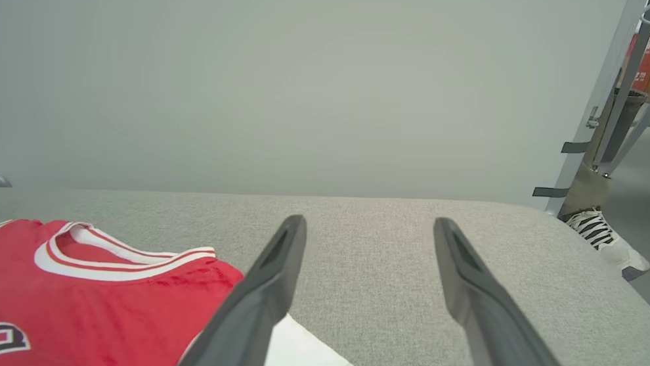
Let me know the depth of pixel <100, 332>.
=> approx. 23.3 cm
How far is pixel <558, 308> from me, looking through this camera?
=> approx. 25.2 cm
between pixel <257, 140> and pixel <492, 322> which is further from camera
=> pixel <257, 140>
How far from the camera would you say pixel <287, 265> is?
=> approx. 8.9 cm
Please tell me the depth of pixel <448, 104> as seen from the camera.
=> approx. 52.4 cm
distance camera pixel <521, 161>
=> approx. 55.5 cm
